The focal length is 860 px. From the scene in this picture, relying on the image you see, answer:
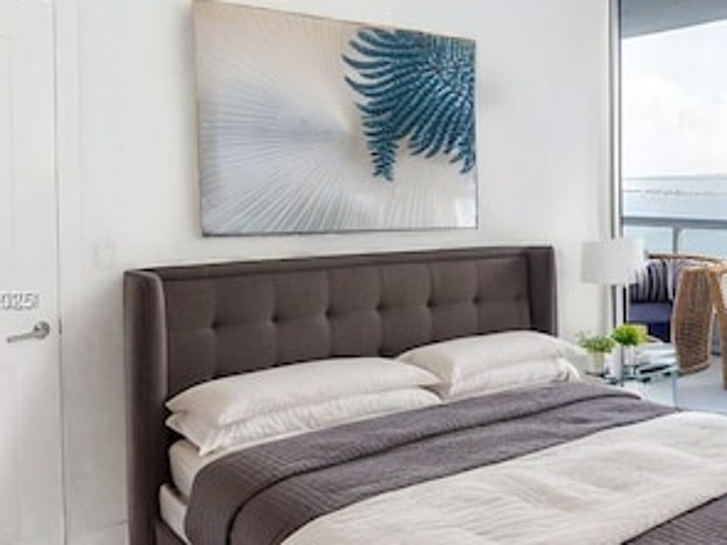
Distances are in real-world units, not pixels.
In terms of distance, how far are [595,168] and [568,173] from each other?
0.24m

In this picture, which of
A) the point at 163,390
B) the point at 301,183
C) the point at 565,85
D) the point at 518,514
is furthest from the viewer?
the point at 565,85

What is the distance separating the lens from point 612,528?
6.61ft

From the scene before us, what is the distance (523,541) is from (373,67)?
256cm

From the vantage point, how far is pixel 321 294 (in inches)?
147

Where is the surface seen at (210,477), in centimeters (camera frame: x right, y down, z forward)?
(-46, 64, 278)

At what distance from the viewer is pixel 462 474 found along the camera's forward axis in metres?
2.51

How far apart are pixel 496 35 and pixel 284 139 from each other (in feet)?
4.57

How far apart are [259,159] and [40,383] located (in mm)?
1196

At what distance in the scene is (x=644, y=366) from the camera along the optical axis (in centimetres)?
417

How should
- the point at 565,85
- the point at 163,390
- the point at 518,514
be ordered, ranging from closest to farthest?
the point at 518,514 < the point at 163,390 < the point at 565,85

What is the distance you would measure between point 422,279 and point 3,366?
171 centimetres

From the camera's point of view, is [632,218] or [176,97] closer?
[176,97]

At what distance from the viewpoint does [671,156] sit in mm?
4813

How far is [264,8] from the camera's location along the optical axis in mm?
3742

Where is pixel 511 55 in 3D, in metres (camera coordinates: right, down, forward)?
(0.79, -1.15, 4.55)

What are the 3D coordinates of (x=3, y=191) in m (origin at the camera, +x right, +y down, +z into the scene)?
(-1.22, -0.28, 3.29)

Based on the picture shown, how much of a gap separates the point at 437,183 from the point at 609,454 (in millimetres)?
1978

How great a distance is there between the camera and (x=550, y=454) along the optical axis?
2.64 meters

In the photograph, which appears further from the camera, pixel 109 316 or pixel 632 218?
pixel 632 218

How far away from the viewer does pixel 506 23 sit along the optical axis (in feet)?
14.8

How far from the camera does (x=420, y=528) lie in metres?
2.12

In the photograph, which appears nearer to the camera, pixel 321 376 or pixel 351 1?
pixel 321 376
